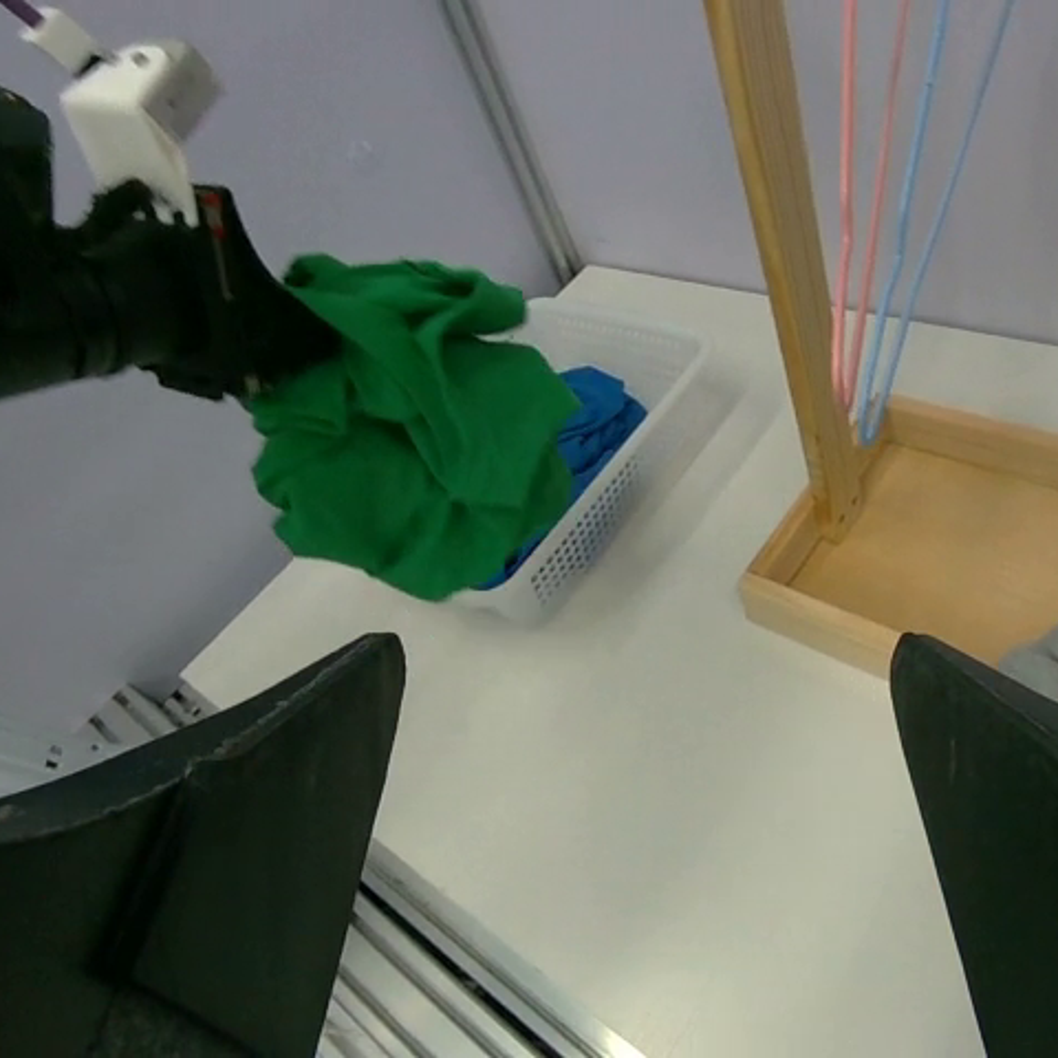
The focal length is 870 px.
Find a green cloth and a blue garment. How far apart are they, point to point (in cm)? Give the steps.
Green cloth: pixel (408, 463), depth ≈ 52.4 cm
Blue garment: pixel (609, 417), depth ≈ 84.9 cm
Offset across the image ≈ 12.8 cm
Depth offset = 84.9 - 52.4 = 32.5 cm
Distance = √(offset across the image² + depth offset²) = √(12.8² + 32.5²) = 34.9 cm
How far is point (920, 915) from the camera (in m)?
0.540
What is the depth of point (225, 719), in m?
0.104
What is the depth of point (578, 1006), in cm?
56.4
